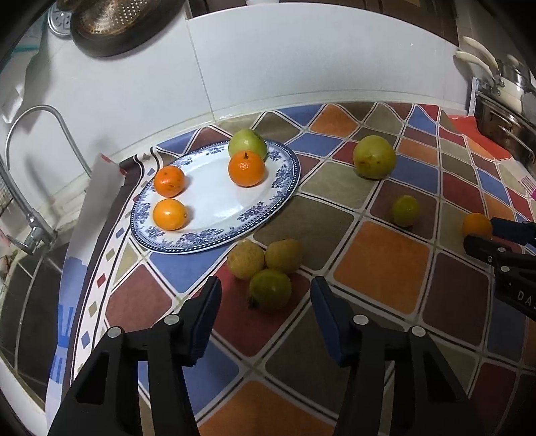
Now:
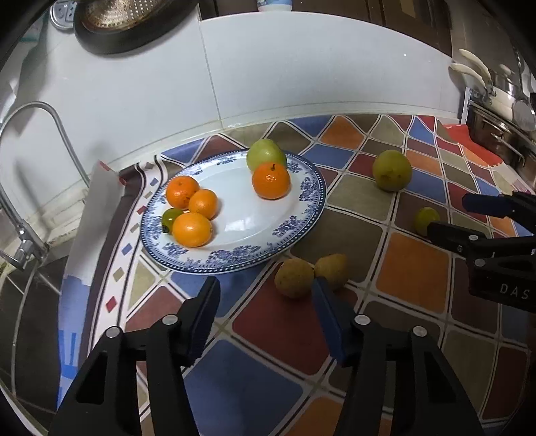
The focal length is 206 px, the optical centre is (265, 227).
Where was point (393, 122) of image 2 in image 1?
[390, 110]
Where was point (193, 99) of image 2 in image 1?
[185, 94]
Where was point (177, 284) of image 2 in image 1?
[153, 263]
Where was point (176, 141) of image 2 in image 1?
[170, 134]
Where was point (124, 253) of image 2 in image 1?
[117, 236]
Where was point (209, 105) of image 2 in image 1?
[200, 98]
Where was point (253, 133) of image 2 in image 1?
[241, 123]
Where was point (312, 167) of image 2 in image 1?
[291, 155]
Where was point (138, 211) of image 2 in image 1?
[133, 199]
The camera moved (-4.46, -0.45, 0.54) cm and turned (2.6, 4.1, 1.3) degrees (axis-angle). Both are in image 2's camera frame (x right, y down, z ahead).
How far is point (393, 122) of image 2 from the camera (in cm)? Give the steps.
Match in image 1: (390, 110)
Lens distortion: too large to triangulate
Estimated depth ≈ 32.2 cm
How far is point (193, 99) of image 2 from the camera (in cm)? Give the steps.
Match in image 1: (185, 94)
Lens distortion: too large to triangulate
Estimated depth ≈ 27.1 cm
